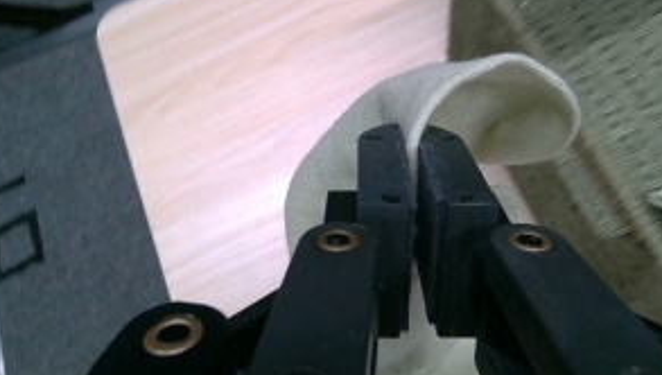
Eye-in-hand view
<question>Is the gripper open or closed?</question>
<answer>Closed on the fabric</answer>
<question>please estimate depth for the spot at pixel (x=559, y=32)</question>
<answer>About 13.5 in</answer>
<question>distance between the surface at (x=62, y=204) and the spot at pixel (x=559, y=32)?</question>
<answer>About 41.0 in</answer>
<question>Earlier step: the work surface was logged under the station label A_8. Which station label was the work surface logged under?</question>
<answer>Station label A_8</answer>
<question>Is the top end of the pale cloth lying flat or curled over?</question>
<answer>The top end of the cloth is curled over into a loop.</answer>
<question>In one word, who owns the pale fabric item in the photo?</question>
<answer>Unknown</answer>
